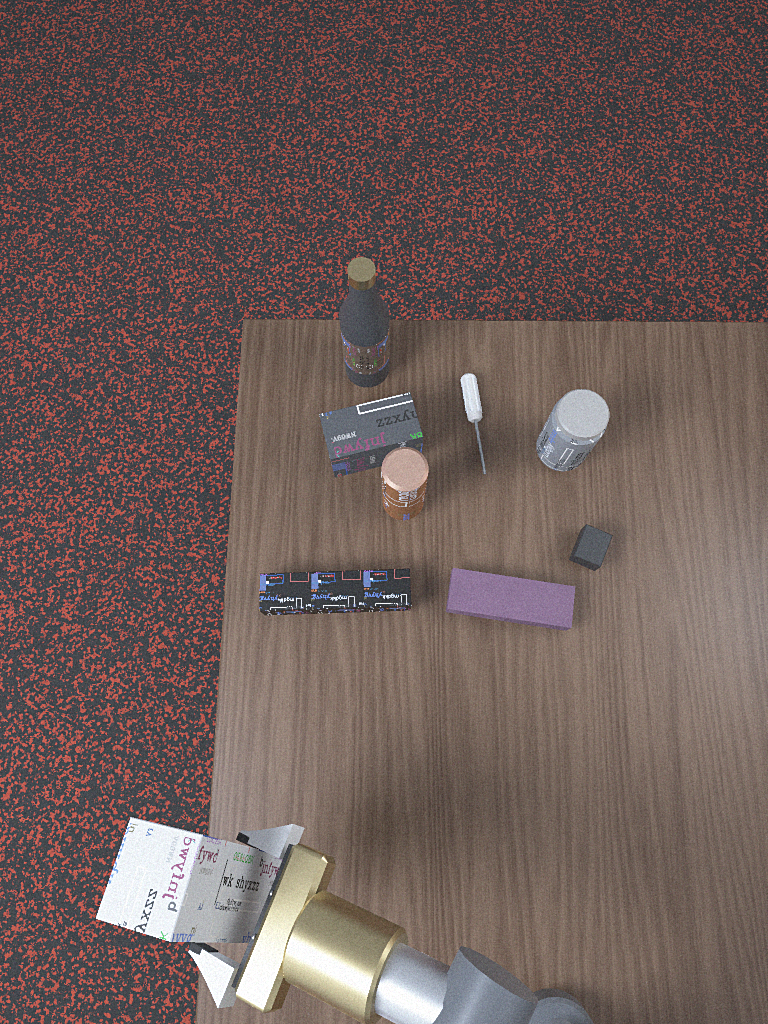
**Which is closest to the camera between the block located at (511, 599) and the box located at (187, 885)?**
box

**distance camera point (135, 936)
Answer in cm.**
151.0

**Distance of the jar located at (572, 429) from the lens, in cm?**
87.1

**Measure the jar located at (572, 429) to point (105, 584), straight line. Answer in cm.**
121.3

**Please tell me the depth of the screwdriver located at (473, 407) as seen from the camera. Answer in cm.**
99.0

